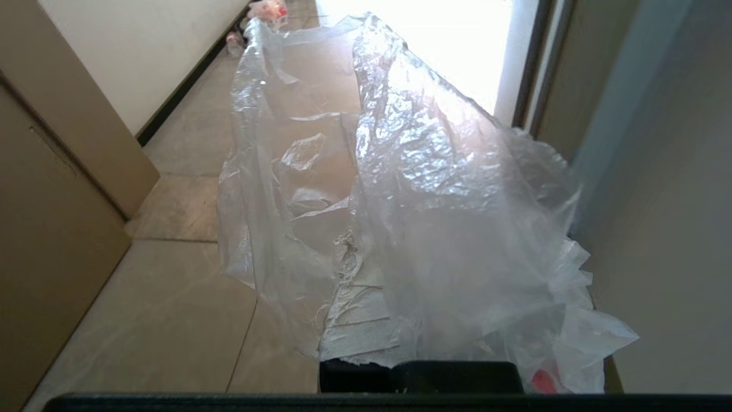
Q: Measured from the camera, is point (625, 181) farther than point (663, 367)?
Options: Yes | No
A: Yes
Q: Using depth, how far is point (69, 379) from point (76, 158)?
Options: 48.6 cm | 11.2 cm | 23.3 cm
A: 48.6 cm
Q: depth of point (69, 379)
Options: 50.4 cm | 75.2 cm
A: 75.2 cm
